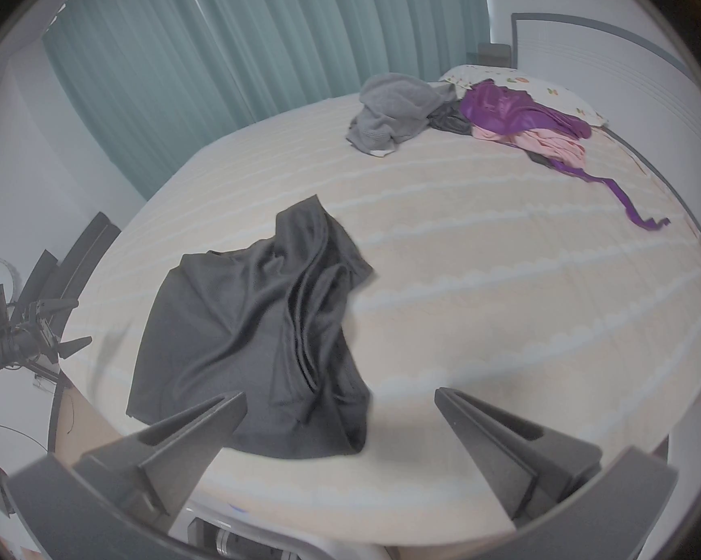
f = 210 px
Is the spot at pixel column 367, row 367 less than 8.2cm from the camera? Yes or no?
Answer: no
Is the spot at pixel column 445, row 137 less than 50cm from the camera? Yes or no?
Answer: yes
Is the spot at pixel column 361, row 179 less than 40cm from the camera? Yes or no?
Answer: yes
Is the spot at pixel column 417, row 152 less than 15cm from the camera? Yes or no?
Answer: no
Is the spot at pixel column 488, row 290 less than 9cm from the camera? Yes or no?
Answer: no
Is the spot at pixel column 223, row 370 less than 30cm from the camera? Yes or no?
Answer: yes
